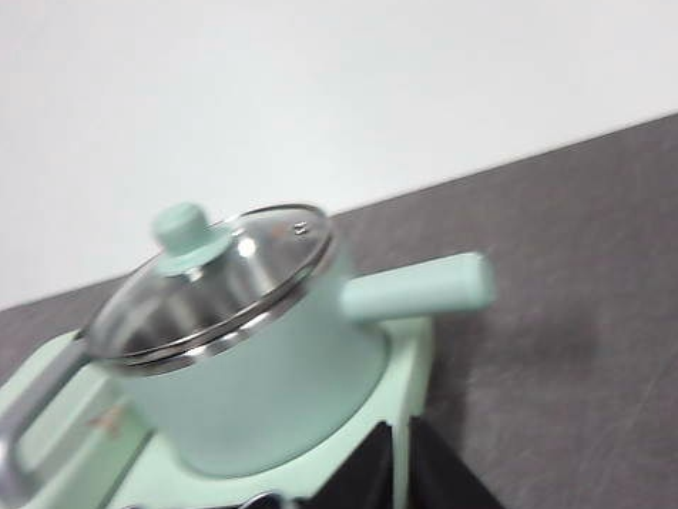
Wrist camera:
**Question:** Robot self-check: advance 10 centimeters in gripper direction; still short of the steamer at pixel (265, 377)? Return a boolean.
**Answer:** True

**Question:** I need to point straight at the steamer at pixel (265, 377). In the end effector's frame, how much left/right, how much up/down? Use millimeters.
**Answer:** left by 69, down by 92

